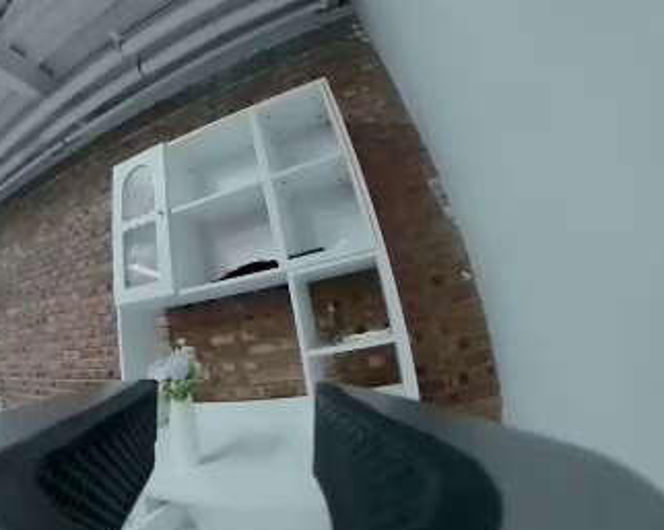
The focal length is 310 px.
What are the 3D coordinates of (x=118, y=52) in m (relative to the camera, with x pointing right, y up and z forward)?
(-0.979, 1.061, 1.071)

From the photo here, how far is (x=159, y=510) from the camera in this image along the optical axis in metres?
0.519

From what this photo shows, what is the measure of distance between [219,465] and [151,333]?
2.346 ft

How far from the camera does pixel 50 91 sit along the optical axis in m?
1.240

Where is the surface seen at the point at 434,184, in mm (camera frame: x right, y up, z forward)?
(402, 299, 1223)

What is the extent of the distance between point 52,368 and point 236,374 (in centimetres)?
127.2

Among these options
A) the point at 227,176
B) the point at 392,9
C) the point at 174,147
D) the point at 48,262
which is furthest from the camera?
the point at 48,262

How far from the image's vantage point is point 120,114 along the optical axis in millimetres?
1516

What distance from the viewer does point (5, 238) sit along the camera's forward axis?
1.618 metres

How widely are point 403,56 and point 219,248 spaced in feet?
3.459

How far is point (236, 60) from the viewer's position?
4.863 ft

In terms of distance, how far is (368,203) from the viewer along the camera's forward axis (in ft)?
3.090

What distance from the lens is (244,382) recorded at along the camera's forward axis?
1201 mm

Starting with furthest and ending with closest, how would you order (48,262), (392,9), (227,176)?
(48,262) > (227,176) > (392,9)

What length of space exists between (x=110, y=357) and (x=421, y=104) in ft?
6.002

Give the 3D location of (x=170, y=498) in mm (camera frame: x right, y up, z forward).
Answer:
(-300, -511, 527)

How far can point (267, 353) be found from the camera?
3.967ft

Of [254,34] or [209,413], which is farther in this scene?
[254,34]

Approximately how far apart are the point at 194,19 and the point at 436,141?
128.6 cm

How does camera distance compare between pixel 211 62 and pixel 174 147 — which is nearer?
pixel 174 147

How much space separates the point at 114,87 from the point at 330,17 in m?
1.267

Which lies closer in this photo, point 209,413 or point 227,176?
point 209,413

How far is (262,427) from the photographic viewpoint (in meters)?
0.998
